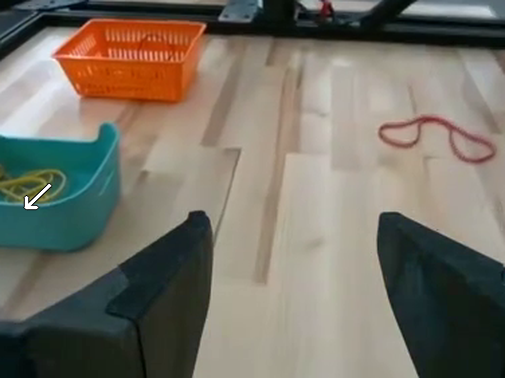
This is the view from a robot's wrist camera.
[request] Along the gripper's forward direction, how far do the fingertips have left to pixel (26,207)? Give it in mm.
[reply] Something like 158 millimeters.
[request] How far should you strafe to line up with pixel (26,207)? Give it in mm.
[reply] Estimate: 163 millimeters to the left.
